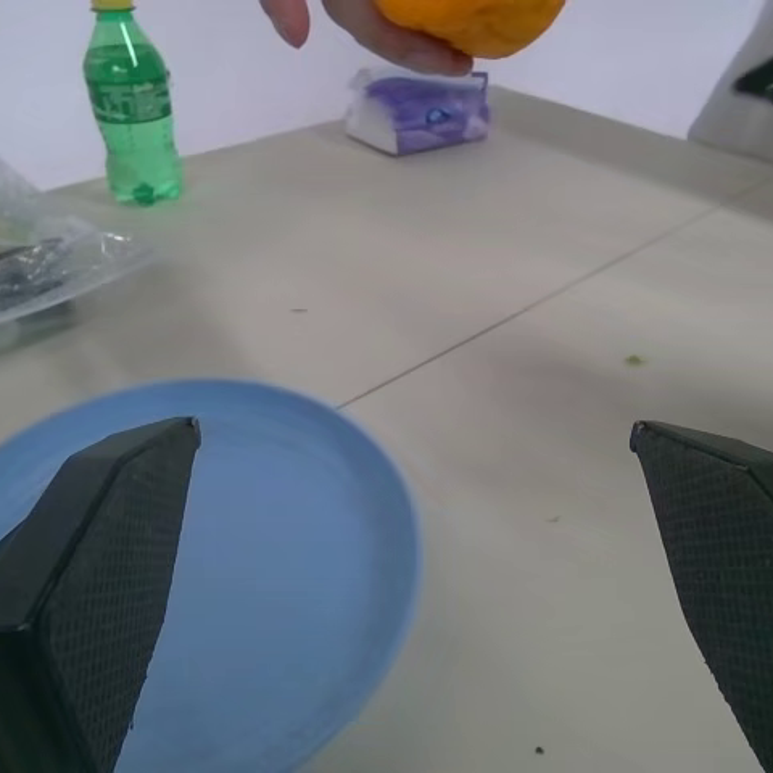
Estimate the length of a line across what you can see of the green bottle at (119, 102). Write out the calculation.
Actual size ≈ 6.2 cm
Edge pixels: (92, 109), (169, 91)
Apparent size = √((169 - 92)² + (109 - 91)²) = 79 px
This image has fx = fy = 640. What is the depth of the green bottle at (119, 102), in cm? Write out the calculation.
Depth = focal length × actual size / apparent size = 640 × 6.2 / 79 = 50.2 cm
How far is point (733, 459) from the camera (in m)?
0.080
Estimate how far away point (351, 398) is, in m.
0.346
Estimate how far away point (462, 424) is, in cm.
33.2
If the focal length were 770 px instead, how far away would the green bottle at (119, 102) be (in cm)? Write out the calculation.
Depth = focal length × actual size / apparent size = 770 × 6.2 / 79 = 60.4 cm
